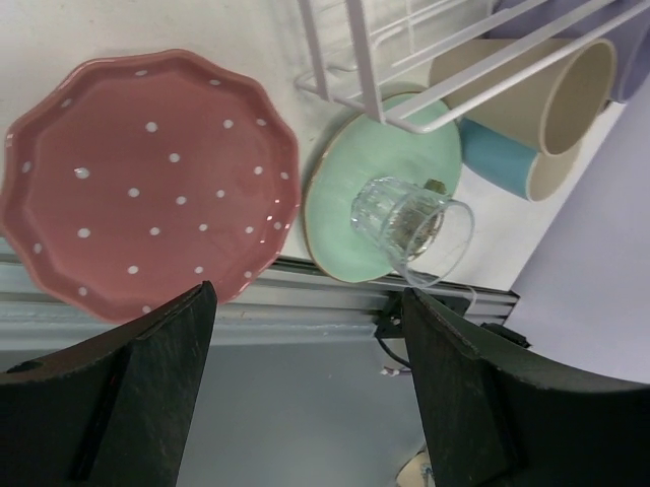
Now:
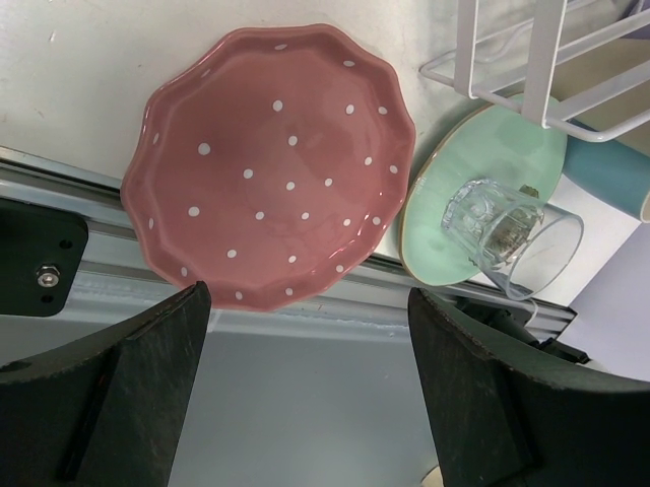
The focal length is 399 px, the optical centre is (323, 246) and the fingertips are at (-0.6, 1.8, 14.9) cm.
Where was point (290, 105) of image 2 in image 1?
[165, 125]
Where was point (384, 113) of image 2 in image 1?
[263, 124]
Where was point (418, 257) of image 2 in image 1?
[332, 256]
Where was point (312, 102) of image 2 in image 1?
[187, 121]
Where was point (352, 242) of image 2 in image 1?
[257, 248]
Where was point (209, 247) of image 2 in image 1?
[107, 265]
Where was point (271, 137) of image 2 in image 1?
[151, 156]
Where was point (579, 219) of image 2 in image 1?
[465, 206]
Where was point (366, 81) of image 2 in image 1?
[237, 97]
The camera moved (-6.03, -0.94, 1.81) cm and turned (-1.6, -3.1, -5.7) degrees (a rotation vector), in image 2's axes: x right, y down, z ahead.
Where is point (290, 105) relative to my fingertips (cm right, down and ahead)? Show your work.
In image 1: (165, 125)
Lens distortion: small
Corrected for the turn = (165, 125) rotated by (1.6, 3.1, 5.7) degrees = (201, 101)
Parallax in x = 201 - 290 = -89 px
Pixels from centre = 201 - 323 = -122 px
Depth = (focal length * move right - pixels from centre * move ahead) / parallax = (399 * (-6.03) - (-122) * 1.81) / (-89) = (-2405.97 - (-220.82)) / (-89) = -2185.15 / (-89) = 24.6 cm
Right of the camera = (x - centre x) * depth / focal length = (290 - 323) * 24.6 / 399 = -2.0 cm
Down from the camera = (y - centre y) * depth / focal length = (105 - 246) * 24.6 / 399 = -8.7 cm
Offset = (right, down, depth) - fingertips = (-2.0, -8.7, 24.6) - (-0.6, 1.8, 14.9) = (-1.4, -10.5, 9.7) cm
Is that point where the fingertips would close? no
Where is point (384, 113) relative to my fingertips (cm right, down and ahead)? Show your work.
In image 1: (263, 124)
Lens distortion: small
Corrected for the turn = (263, 124) rotated by (1.6, 3.1, 5.7) degrees = (297, 108)
Parallax in x = 297 - 384 = -87 px
Pixels from centre = 297 - 323 = -26 px
Depth = (focal length * move right - pixels from centre * move ahead) / parallax = (399 * (-6.03) - (-26) * 1.81) / (-87) = (-2405.97 - (-47.06)) / (-87) = -2358.91 / (-87) = 27.1 cm
Right of the camera = (x - centre x) * depth / focal length = (384 - 323) * 27.1 / 399 = 4.1 cm
Down from the camera = (y - centre y) * depth / focal length = (113 - 246) * 27.1 / 399 = -9.0 cm
Offset = (right, down, depth) - fingertips = (4.1, -9.0, 27.1) - (-0.6, 1.8, 14.9) = (4.7, -10.8, 12.2) cm
Is that point where the fingertips would close? no
